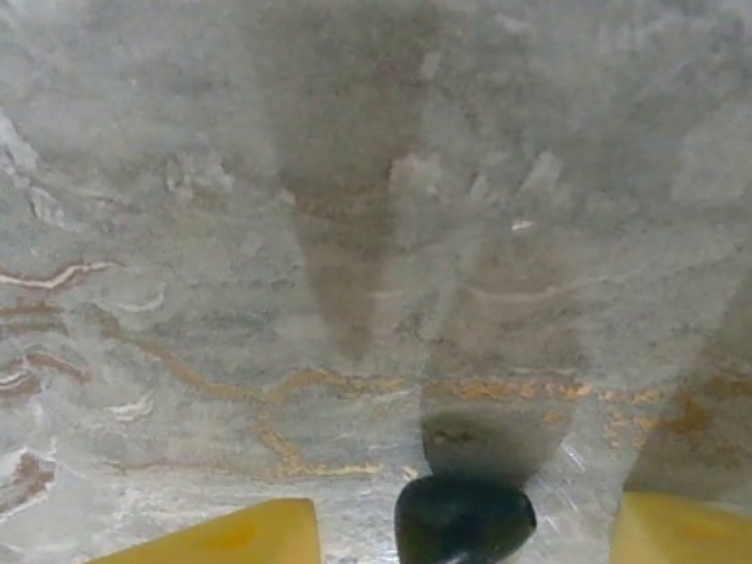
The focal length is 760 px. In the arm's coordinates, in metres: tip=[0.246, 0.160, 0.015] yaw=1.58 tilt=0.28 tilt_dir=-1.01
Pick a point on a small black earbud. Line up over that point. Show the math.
Small black earbud: at (464, 545)
Where the gripper would land: (465, 531)
Offset right in the picture ≈ 0.001 m
Offset up in the picture ≈ 0.003 m
Picture right, in the arm's axes = (cos(yaw), sin(yaw)) = (cos(1.58), sin(1.58)) = (-0.009, 1.000)
Picture up, in the arm's axes = (-sin(yaw), cos(yaw)) = (-1.000, -0.009)
Move = offset right × picture right + offset up × picture up = 0.001 × (-0.009, 1.000) + 0.003 × (-1.000, -0.009) = (-0.003, 0.001) m
New position = tip + move = (0.246, 0.160) + (-0.003, 0.001) = (0.243, 0.161) m
Distance to move = √((-0.003)² + 0.001²) = 0.003 m
Lined up before moving (within 0.02 m)? 0.003 < 0.02, so yes
